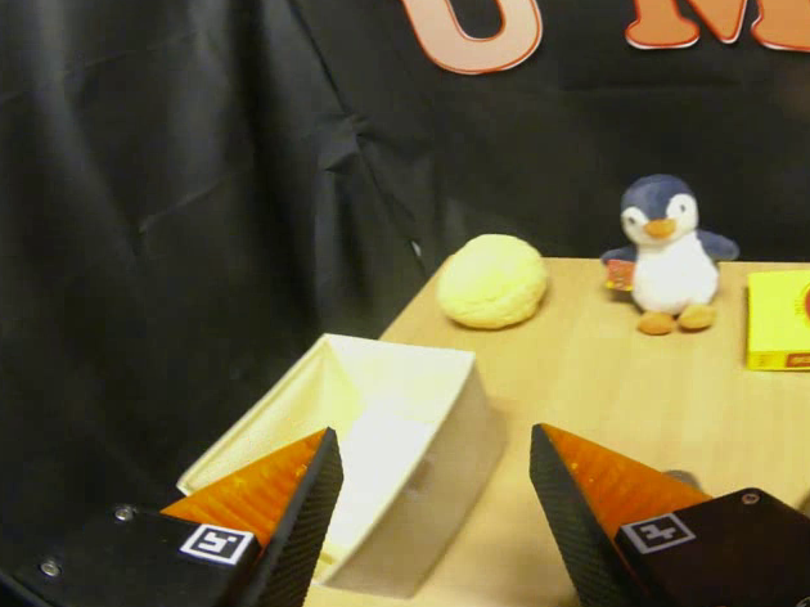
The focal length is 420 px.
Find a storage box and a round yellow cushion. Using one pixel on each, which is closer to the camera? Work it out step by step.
Storage box: at (414, 504), depth: about 28.1 cm
Round yellow cushion: at (493, 282), depth: about 60.1 cm
Comparison: 28.1 < 60.1
Closer to the camera: storage box
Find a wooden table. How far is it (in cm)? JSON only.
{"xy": [620, 400], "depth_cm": 44.3}
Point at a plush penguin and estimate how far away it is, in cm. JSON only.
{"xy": [669, 256], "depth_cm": 48.9}
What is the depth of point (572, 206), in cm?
82.5
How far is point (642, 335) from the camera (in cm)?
51.8
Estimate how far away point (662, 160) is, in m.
0.641
